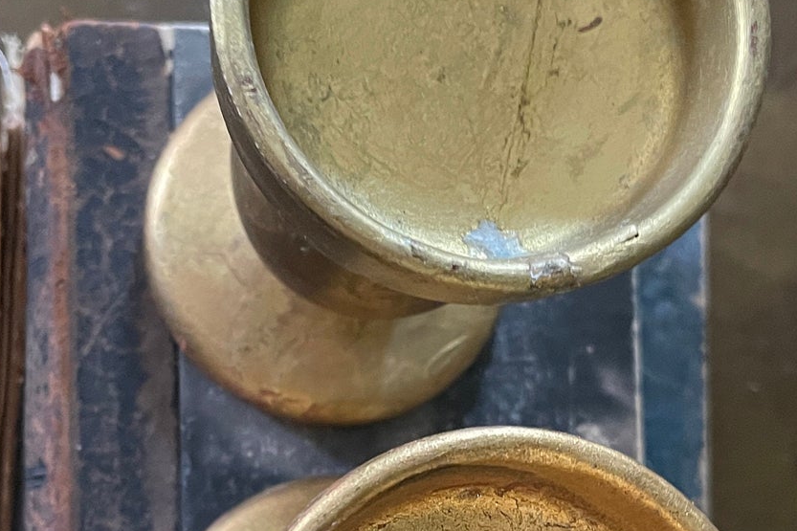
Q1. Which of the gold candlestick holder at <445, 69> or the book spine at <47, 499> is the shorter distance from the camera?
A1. gold candlestick holder

